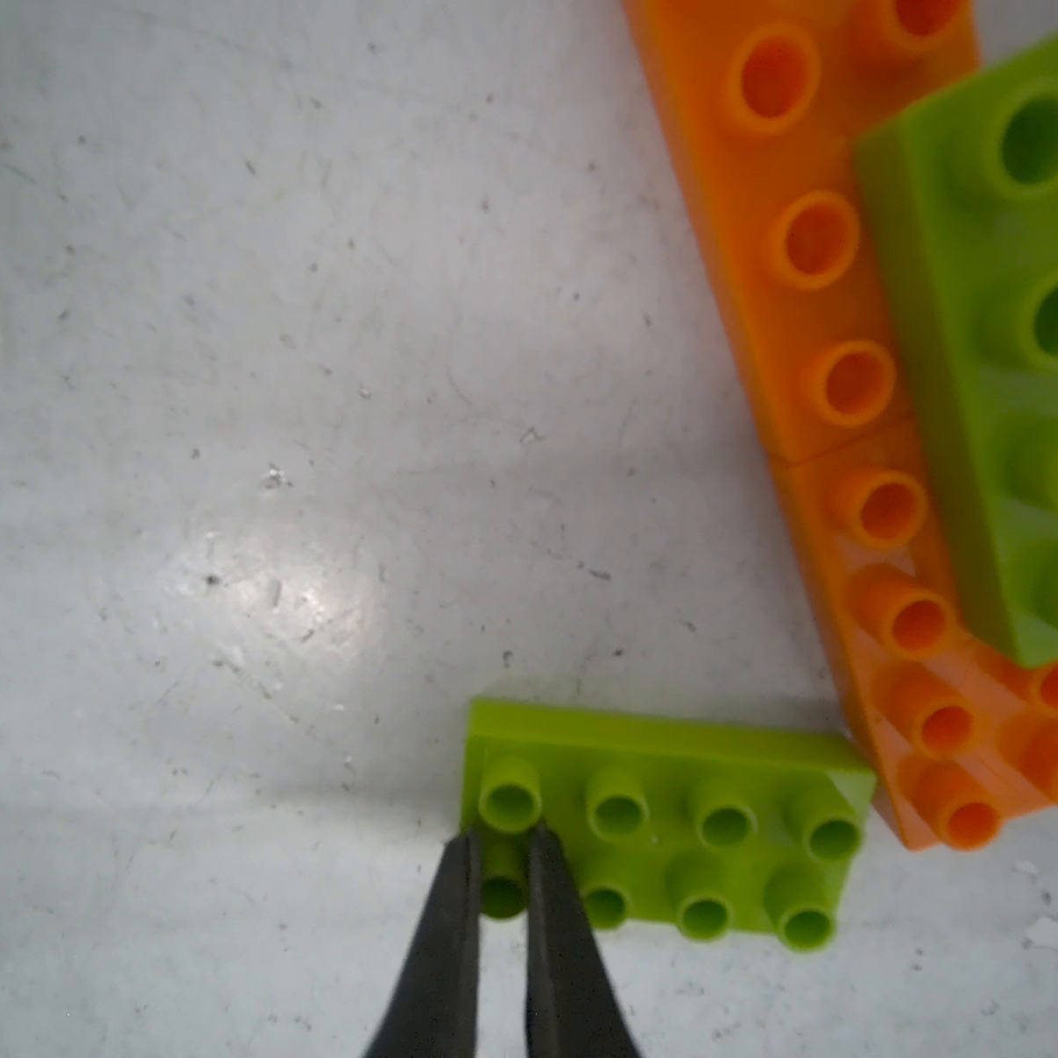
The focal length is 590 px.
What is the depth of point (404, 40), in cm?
7.4
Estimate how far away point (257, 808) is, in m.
0.106
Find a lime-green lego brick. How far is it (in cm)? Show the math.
Pixel: (707, 821)
Edge pixels: (655, 921), (675, 720)
Apparent span = √((675 − 655)² + (921 − 720)²) = 202 px
Physical span ≈ 3.2 cm
Depth = focal length × physical span / apparent span = 590 × 3.2 / 202 = 9.3 cm
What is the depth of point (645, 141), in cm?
7.6
